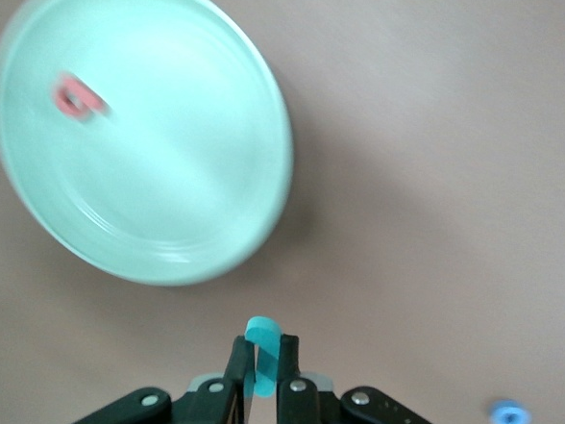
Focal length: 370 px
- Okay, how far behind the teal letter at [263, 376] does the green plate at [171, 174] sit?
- 4.6 inches behind.
